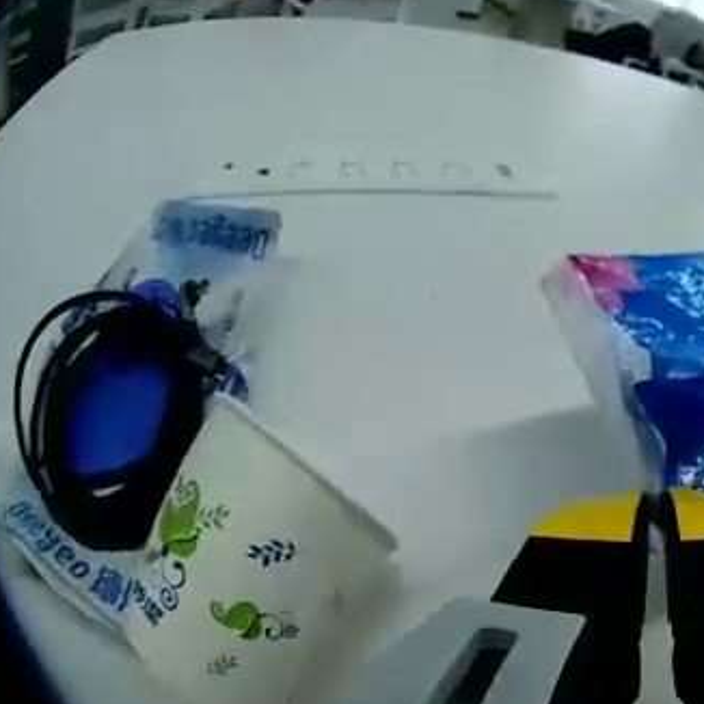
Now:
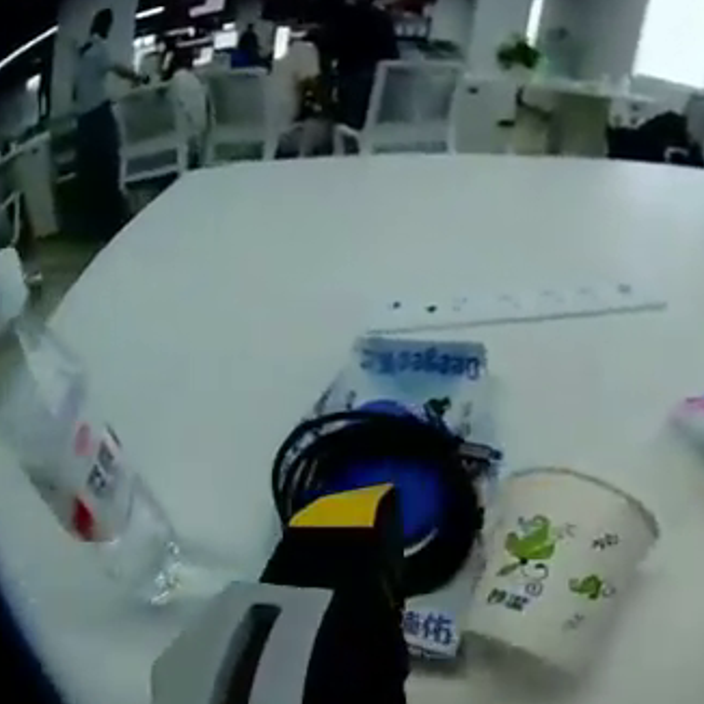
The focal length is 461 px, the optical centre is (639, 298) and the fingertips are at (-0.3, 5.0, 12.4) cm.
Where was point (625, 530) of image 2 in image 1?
[309, 534]
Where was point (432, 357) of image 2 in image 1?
[219, 227]
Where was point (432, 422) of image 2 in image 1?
[179, 311]
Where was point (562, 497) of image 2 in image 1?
[228, 458]
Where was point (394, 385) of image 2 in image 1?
[178, 261]
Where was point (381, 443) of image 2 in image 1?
[120, 337]
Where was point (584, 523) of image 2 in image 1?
[243, 511]
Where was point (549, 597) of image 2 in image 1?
[186, 618]
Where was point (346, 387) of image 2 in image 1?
[130, 262]
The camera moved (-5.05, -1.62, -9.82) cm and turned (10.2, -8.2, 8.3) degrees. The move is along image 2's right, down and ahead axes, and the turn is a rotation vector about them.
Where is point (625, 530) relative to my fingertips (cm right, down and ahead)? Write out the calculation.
Match in image 1: (309, 534)
Lens distortion: too large to triangulate
Depth by eye ≈ 17.3 cm
Right of the camera ≈ -0.6 cm
Down from the camera ≈ 9.6 cm
Offset = (right, down, depth) - fingertips = (-0.6, 9.6, 17.3) - (-0.3, 5.0, 12.4) = (-0.3, 4.6, 4.9) cm
Between the fingers? no
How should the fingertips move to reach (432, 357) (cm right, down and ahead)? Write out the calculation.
Match in image 1: (219, 227)
Lens distortion: too large to triangulate
Depth by eye ≈ 28.8 cm
Right of the camera ≈ -14.0 cm
Down from the camera ≈ 4.0 cm
Offset = (right, down, depth) - fingertips = (-14.0, 4.0, 28.8) - (-0.3, 5.0, 12.4) = (-13.7, -1.0, 16.4) cm
Between the fingers? no
